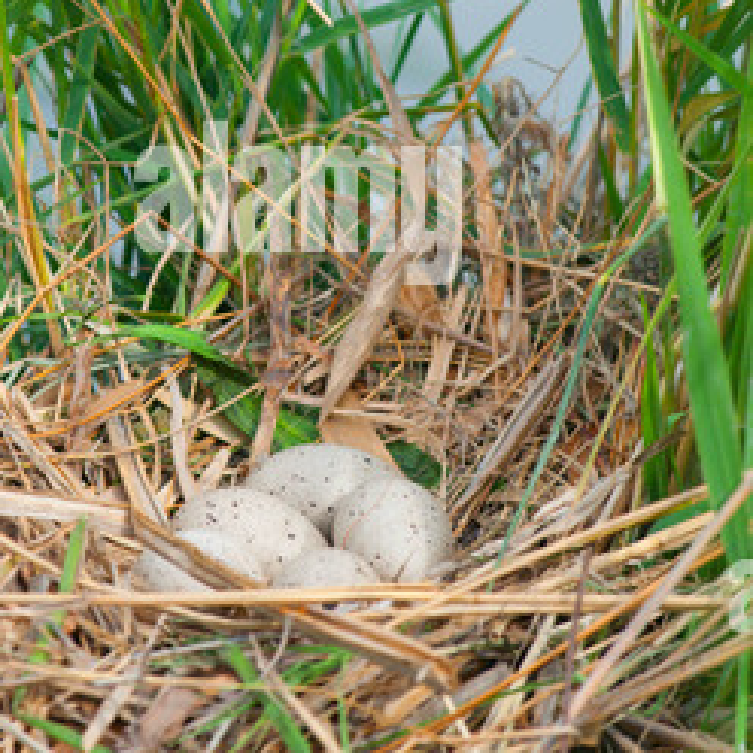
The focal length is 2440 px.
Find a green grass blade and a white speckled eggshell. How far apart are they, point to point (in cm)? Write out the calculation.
Green grass blade: at (593, 22), depth ≈ 81.2 cm
White speckled eggshell: at (317, 478), depth ≈ 81.0 cm
Gap in the image plane ≈ 17.7 cm
Depth gap = 81.2 − 81.0 = 0.2 cm
Distance = √(gap in the image plane² + depth gap²) = √(17.7² + 0.2²) = 17.7 cm
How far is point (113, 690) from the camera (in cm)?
66.9
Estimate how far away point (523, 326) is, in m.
0.866
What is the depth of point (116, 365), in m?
0.859
